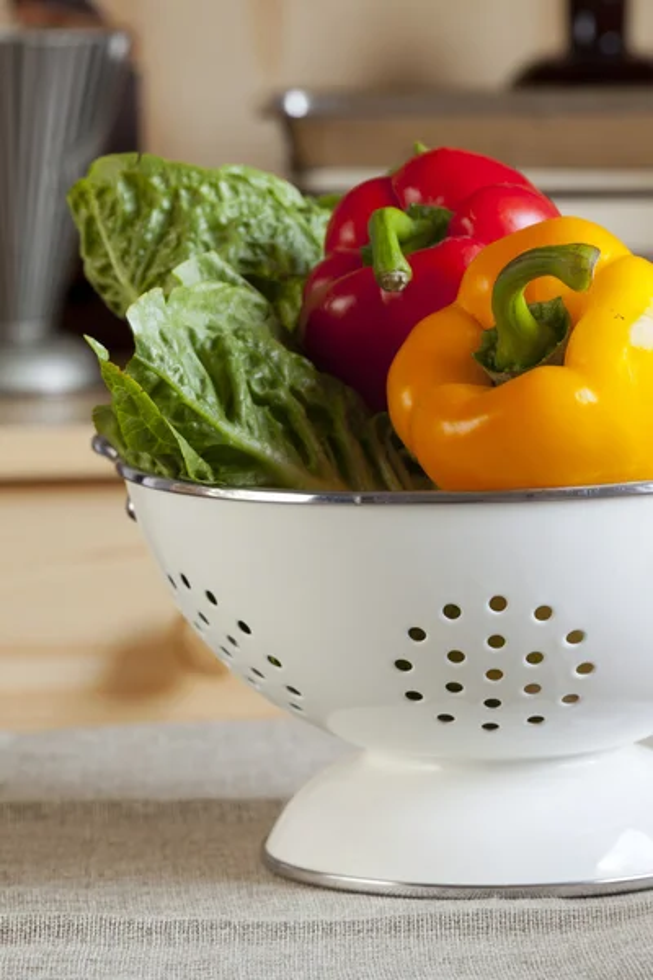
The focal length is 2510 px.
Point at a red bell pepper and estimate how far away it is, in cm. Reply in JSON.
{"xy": [405, 257], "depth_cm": 87.8}
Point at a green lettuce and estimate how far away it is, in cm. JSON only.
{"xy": [237, 397], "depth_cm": 84.4}
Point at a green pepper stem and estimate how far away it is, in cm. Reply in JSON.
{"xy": [516, 309], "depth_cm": 78.4}
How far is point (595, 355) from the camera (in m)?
0.784
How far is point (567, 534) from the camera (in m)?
0.780
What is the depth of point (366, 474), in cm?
87.1
